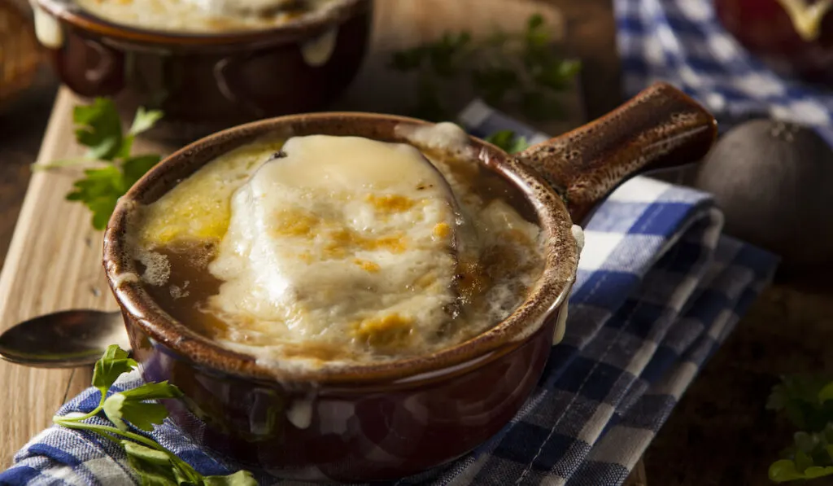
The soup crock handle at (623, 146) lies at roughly 428 mm from the camera.
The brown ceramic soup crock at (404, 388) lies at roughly 347 mm from the camera.
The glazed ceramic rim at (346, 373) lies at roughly 342 mm from the camera.
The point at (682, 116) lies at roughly 440 mm from the camera.
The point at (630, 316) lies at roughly 460 mm from the camera.
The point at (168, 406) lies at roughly 371 mm from the camera.
